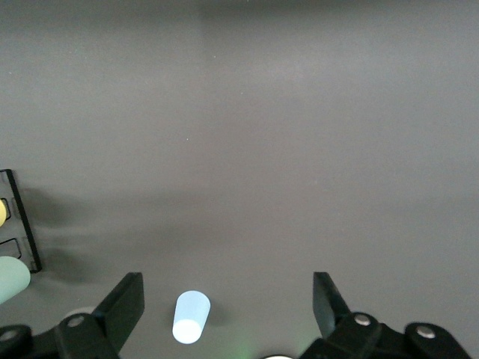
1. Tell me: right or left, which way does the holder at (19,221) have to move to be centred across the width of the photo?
Right.
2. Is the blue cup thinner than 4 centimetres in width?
Nope.
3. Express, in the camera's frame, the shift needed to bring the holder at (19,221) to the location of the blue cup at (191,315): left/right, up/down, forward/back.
Right 36.2 centimetres / down 18.7 centimetres / back 1.6 centimetres.
